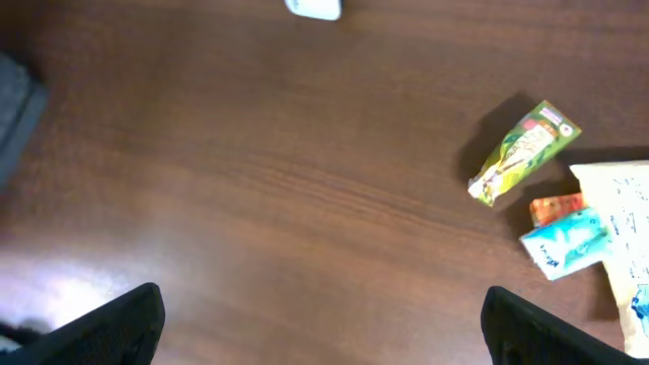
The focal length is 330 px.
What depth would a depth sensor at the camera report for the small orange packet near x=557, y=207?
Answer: 14.9 inches.
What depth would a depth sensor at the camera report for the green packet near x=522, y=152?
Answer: 14.8 inches.
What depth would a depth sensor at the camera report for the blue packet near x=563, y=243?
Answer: 13.7 inches.
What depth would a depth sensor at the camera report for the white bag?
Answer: 13.7 inches.
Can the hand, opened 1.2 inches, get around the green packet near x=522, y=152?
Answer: Nope.
